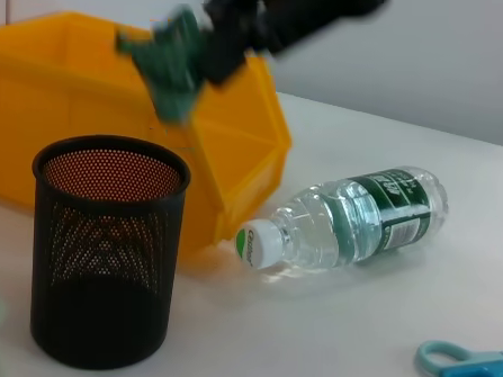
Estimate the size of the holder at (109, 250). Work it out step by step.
Real size ~ 12.9 cm
Edge pixels: (109, 368), (111, 135)
Size in the image = sqrt((111 - 109)**2 + (368 - 135)**2) = 233 px
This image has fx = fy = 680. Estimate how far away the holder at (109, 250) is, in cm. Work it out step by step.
Distance = focal length * real size / size in the image = 680 * 12.9 / 233 = 37.6 cm
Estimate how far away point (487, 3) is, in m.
0.771
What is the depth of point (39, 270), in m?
0.363
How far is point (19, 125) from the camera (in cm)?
47.9
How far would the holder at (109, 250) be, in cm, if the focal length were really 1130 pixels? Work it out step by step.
Distance = focal length * real size / size in the image = 1130 * 12.9 / 233 = 62.6 cm
